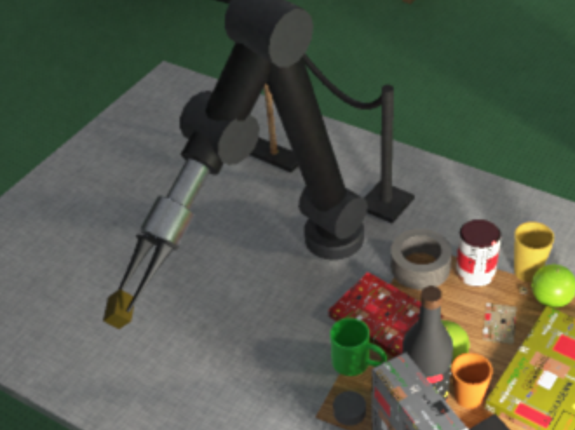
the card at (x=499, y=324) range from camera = 5.2 ft
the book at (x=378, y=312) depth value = 5.3 ft
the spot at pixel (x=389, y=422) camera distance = 4.4 ft
